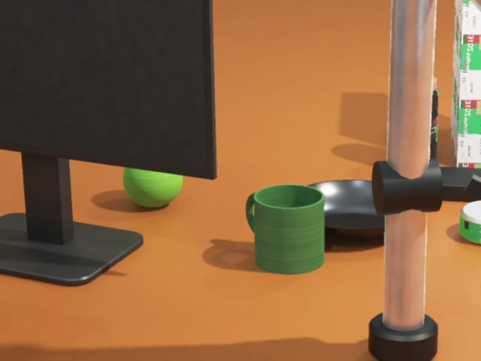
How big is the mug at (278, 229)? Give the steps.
Physical span ≈ 9.1 cm
Edges: (251, 229), (324, 229)
Span in the image = 324 - 251 = 73 px
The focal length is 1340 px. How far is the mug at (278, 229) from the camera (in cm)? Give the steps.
Depth = focal length · physical span / span in the image = 1340 · 9.1 / 73 = 167.0 cm
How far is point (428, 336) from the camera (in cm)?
140.3
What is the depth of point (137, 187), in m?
1.829
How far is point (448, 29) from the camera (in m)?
2.833
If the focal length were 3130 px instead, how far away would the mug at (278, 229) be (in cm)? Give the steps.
Depth = focal length · physical span / span in the image = 3130 · 9.1 / 73 = 390.2 cm
